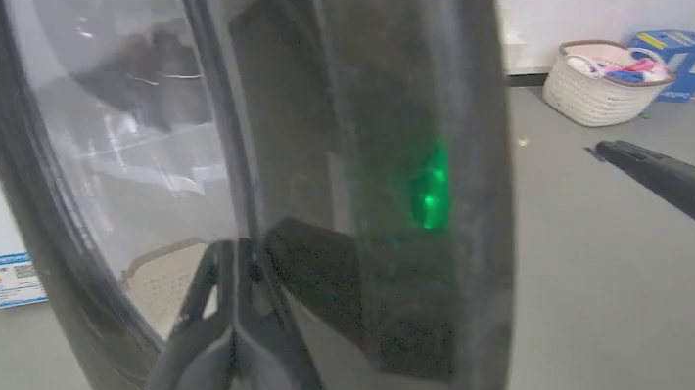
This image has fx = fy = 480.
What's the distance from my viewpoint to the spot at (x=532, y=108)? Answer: 152.0 centimeters
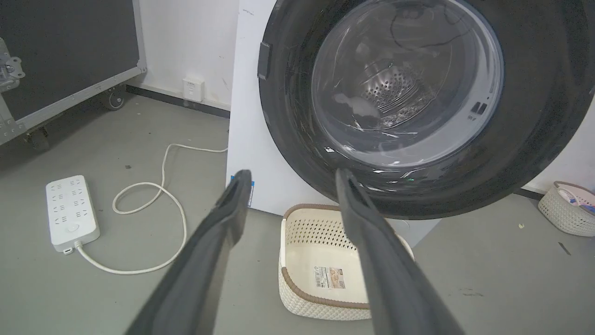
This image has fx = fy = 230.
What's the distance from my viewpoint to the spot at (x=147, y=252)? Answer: 56.1 centimeters
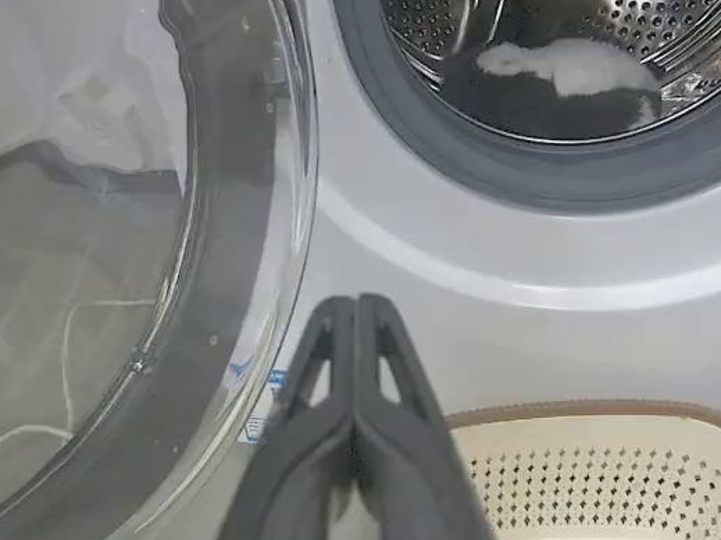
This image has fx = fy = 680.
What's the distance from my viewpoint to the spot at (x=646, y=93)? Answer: 58.0 centimeters
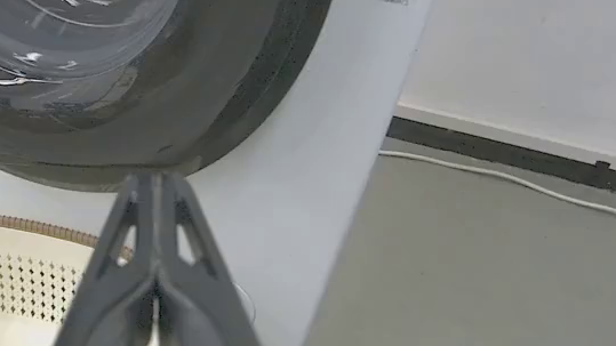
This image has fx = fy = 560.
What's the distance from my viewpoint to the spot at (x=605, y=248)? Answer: 95.9 centimeters
